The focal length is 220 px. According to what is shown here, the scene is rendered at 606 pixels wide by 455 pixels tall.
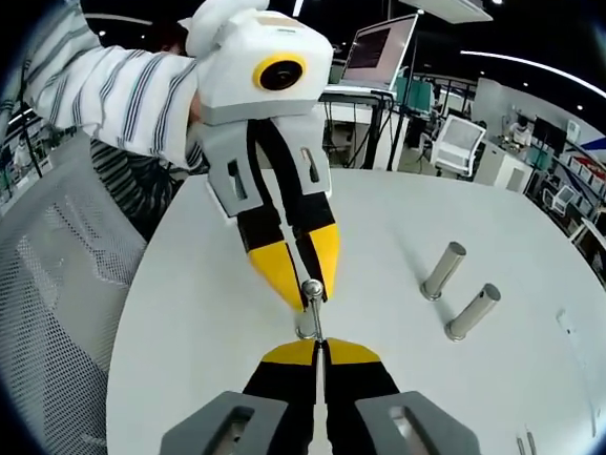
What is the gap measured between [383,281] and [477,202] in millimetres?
398

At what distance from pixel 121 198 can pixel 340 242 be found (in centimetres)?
54.2

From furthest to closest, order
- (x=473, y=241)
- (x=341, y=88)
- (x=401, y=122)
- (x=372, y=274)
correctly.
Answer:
(x=401, y=122) > (x=341, y=88) > (x=473, y=241) > (x=372, y=274)

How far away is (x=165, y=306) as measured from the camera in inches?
6.83

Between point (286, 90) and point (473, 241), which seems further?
point (473, 241)

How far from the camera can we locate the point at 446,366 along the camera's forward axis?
0.135 metres

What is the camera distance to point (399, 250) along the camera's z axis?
25.6 cm

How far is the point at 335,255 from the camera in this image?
0.455 feet

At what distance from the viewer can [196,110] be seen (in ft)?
0.466

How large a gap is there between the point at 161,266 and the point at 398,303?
0.256m

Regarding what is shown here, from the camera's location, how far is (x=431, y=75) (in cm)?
394.2

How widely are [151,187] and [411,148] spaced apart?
3.408 m

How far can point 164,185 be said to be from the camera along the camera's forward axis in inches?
26.75

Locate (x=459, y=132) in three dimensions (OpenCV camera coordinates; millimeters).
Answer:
(1402, -889, 1526)

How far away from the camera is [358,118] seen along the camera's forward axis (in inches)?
66.48

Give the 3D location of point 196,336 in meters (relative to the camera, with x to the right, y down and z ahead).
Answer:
(-0.089, 0.089, 0.154)

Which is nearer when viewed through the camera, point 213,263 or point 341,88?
point 213,263
